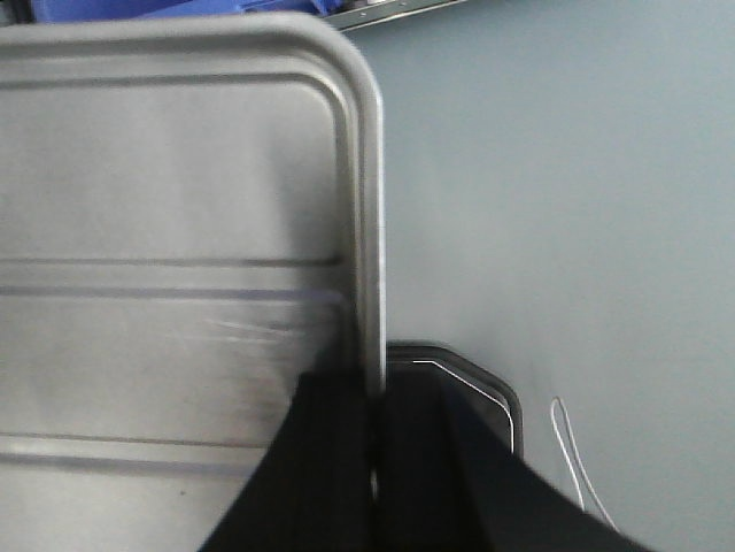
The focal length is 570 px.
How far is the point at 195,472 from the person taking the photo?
0.142 m

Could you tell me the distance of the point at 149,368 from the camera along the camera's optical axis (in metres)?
0.136

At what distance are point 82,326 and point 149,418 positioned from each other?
0.090ft

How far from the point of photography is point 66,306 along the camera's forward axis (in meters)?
0.134

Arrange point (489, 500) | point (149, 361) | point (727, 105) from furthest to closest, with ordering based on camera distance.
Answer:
1. point (727, 105)
2. point (149, 361)
3. point (489, 500)

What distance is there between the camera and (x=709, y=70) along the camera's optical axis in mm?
901

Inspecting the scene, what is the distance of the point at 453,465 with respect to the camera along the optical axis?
0.081 metres

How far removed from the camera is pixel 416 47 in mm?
943

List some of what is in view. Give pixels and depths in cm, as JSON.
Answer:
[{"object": "tray", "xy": [172, 185], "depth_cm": 11.6}]

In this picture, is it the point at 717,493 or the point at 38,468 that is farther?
the point at 717,493

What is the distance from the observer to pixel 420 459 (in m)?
0.085

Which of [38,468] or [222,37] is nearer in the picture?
[222,37]

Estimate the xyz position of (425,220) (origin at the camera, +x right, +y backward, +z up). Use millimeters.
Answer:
(101, -981, 63)

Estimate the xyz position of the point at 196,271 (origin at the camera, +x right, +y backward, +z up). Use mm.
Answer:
(-38, -127, -3)

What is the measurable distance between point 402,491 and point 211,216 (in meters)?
0.068

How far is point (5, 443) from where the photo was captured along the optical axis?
14.7 cm

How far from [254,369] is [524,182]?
0.850m
